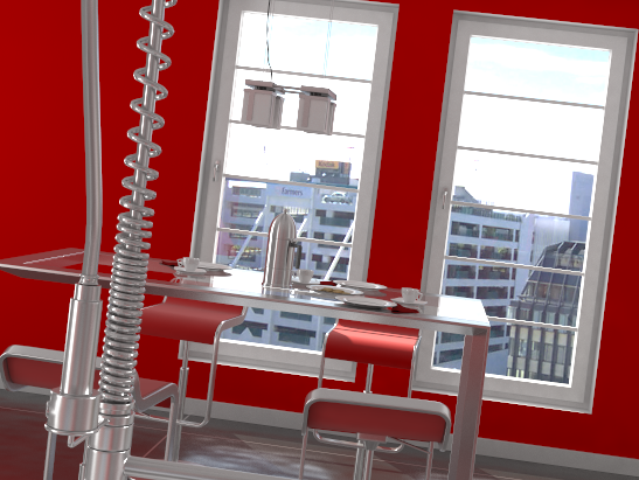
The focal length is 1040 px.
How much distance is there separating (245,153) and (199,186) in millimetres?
325

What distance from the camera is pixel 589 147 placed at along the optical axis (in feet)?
18.6

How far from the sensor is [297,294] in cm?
361

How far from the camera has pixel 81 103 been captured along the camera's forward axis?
19.2ft

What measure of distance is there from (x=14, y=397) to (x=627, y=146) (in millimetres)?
3627

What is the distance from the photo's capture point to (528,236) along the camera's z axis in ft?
18.8

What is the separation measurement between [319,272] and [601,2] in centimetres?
215

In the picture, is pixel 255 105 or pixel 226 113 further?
pixel 226 113

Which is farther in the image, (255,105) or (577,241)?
(577,241)

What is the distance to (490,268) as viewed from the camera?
577cm

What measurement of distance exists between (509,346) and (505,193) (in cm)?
85

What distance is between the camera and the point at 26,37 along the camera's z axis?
19.3 feet

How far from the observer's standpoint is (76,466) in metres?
4.71

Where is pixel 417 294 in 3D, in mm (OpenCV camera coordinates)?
(349, 194, 3683)

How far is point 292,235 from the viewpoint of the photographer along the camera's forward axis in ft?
12.4

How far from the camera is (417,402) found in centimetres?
280

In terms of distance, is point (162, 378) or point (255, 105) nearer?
point (255, 105)

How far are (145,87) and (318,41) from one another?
492cm

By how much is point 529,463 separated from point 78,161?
300 centimetres

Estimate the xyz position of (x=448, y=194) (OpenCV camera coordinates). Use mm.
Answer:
(719, -255, 5762)

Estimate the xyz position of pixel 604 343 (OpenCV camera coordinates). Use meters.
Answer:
(1.55, 0.56, 5.60)
